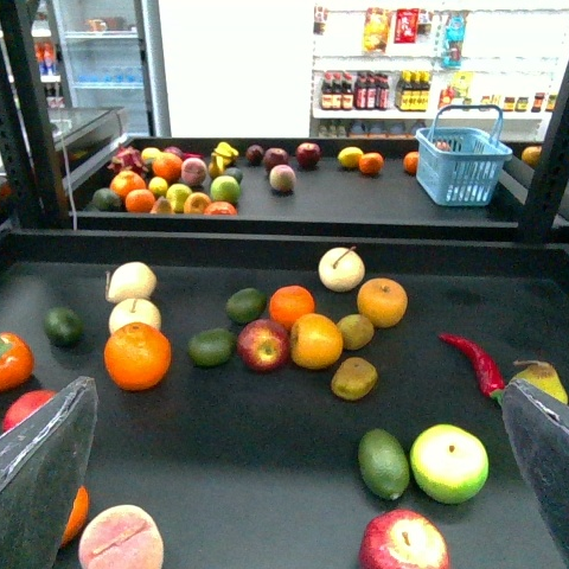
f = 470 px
In the picture from the camera on the wrist, what's the up/down difference between the red apple seen at <401, 539> and the gripper's direction line?

The vertical component of the red apple seen at <401, 539>'s offset from the gripper axis, in the wrist image, is 13.9 inches down.

left/right distance from the fingertips to the red apple seen at <401, 539>

Centering the tool tip on the red apple seen at <401, 539> calls for a sideways translation of 5.0 inches to the right.

In the approach direction, what's the distance between the fingertips and the red apple seen at <401, 539>?

The gripper's remaining advance to be level with the red apple seen at <401, 539> is 7.4 inches.

